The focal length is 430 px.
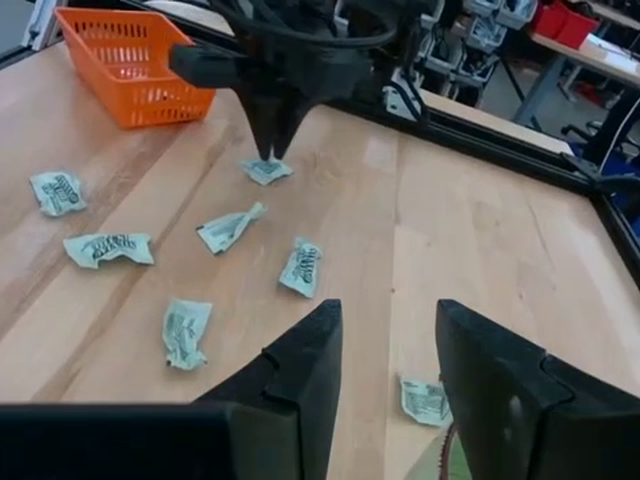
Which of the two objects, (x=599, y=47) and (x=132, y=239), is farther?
(x=599, y=47)

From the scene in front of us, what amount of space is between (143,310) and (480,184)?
0.43 metres

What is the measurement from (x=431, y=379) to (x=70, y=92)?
44.0 cm

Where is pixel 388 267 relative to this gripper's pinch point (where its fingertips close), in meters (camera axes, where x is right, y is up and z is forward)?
(0.045, -0.005, 0.279)

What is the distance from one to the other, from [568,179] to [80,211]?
0.60 meters

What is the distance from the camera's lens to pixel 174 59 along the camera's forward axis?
0.33m

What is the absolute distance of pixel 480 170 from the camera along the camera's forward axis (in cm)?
57.6

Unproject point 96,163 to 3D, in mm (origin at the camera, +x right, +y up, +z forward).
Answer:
(-192, 66, 383)

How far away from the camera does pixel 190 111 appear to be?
45.8 centimetres

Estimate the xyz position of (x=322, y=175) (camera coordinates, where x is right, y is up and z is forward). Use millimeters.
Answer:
(3, 69, 463)

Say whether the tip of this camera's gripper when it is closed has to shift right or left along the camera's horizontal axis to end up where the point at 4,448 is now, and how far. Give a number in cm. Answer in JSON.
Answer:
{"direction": "left", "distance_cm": 4.4}

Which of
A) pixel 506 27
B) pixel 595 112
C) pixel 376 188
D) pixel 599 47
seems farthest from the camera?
pixel 595 112

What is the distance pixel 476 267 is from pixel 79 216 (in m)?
0.35

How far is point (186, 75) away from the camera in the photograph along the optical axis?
32.0cm

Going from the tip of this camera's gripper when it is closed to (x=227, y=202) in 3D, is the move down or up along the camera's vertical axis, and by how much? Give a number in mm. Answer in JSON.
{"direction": "up", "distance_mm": 53}

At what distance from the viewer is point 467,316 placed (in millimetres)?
91

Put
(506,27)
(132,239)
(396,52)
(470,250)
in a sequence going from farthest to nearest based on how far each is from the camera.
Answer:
(506,27)
(396,52)
(470,250)
(132,239)

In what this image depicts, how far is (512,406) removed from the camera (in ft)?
0.21

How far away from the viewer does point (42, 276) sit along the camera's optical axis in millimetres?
291

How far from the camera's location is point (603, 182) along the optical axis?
0.59 meters

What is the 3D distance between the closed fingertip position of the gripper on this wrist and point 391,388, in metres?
0.21

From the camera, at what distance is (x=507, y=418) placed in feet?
0.22

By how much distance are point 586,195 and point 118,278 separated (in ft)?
2.02

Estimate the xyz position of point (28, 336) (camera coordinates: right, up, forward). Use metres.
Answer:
(-0.170, -0.057, 0.260)

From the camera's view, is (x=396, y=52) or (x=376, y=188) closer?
(x=376, y=188)

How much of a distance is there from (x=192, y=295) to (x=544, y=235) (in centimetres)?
40.9

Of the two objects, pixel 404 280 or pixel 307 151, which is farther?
pixel 307 151
